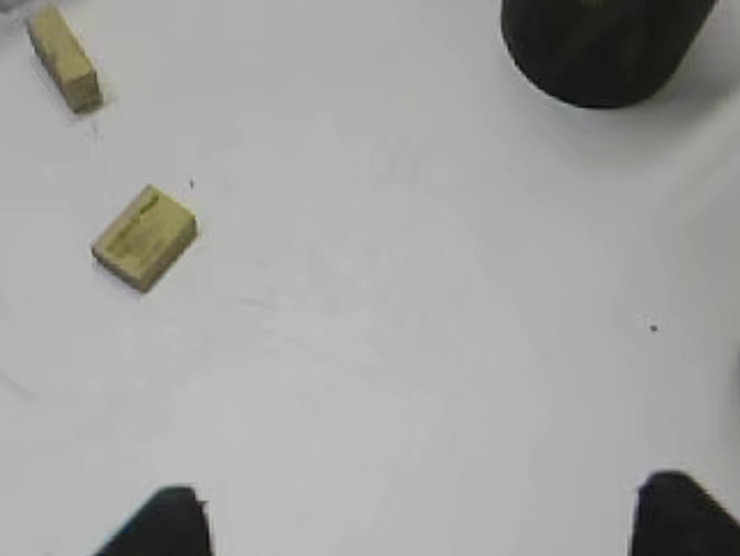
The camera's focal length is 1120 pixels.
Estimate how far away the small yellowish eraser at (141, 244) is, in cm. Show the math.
Actual span: about 3.3 cm
Edges: (116, 273), (179, 203)
Span in the image = sqrt((179 - 116)^2 + (273 - 203)^2) = 94 px
Distance from the camera = focal length * actual span / span in the image = 1120 * 3.3 / 94 = 39.3 cm
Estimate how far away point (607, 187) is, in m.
0.44
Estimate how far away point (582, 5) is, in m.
0.40
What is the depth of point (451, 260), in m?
0.42
